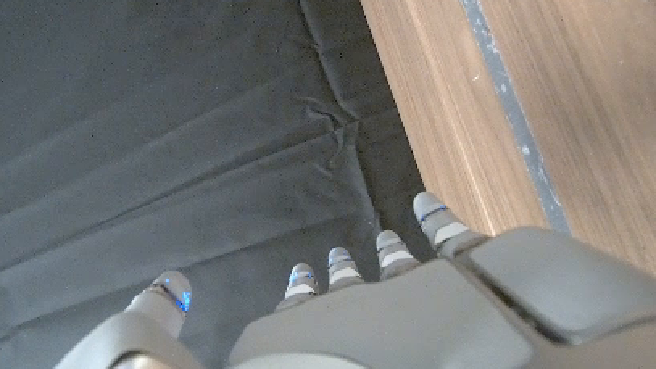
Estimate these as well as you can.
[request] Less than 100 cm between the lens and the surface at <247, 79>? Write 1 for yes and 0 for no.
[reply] 1
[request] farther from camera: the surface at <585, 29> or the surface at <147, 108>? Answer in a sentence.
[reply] The surface at <147, 108> sits farther back.
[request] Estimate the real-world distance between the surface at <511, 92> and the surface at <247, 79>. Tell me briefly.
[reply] Approximately 40.9 cm.
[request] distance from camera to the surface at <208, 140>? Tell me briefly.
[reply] Maybe 54.6 cm.
